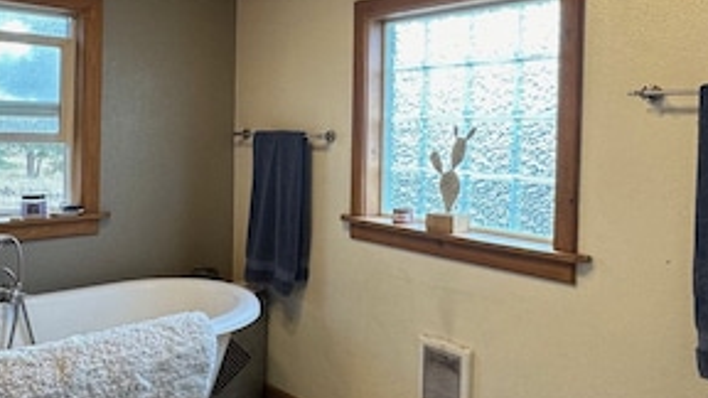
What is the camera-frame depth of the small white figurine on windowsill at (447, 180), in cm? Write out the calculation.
Edge pixels: (457, 126), (434, 234)
Real size across the view ≈ 40.3 cm
Apparent size = √((457 - 434)² + (234 - 126)²) = 110 px
Focal length ≈ 610 px
Distance = focal length × real size / apparent size = 610 × 40.3 / 110 = 223.5 cm
